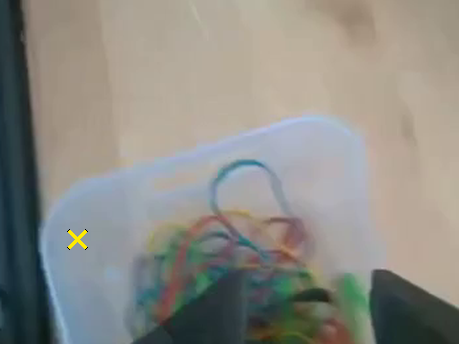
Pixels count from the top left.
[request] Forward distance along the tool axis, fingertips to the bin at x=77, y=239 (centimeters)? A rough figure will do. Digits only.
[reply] 13
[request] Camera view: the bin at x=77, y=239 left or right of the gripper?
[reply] left
